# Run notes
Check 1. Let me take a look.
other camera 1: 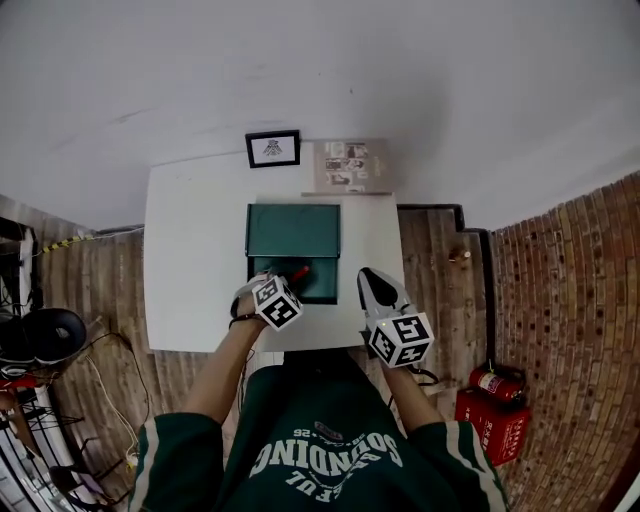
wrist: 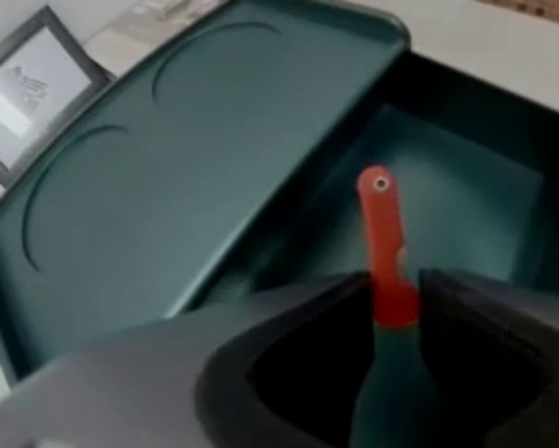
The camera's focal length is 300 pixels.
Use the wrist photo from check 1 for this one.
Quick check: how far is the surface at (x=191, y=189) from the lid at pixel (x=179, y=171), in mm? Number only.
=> 13
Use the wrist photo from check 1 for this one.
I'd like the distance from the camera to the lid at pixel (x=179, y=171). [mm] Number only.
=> 144
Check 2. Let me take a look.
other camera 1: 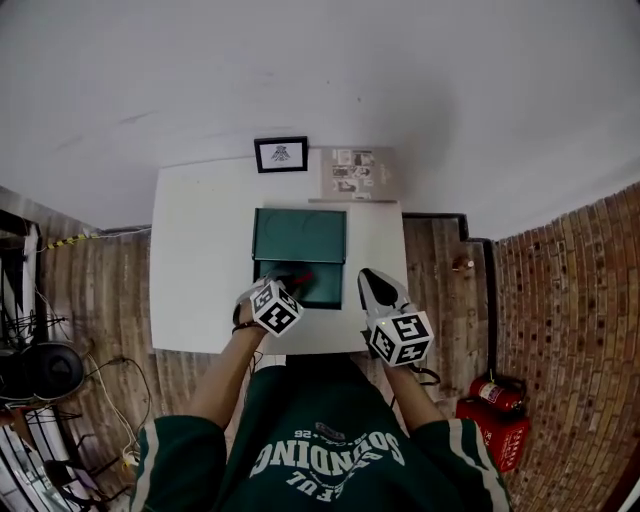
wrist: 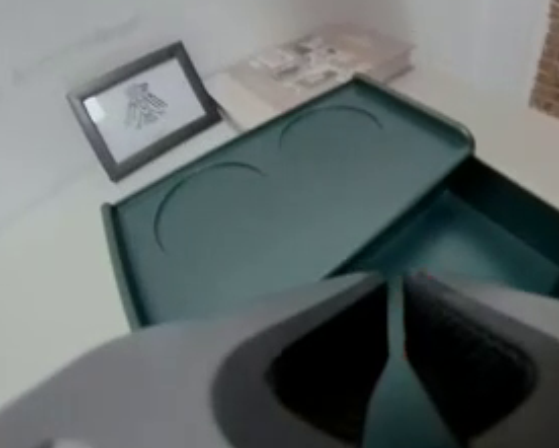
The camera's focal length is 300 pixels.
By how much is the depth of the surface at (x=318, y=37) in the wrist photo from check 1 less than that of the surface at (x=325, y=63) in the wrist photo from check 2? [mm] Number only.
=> 207
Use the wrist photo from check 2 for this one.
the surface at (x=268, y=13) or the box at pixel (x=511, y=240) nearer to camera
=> box at pixel (x=511, y=240)
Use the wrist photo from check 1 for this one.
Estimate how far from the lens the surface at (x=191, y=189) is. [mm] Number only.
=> 138
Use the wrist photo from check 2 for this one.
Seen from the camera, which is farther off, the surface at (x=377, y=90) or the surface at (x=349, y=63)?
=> surface at (x=349, y=63)
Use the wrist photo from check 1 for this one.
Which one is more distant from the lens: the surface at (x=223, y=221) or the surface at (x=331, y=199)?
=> surface at (x=331, y=199)
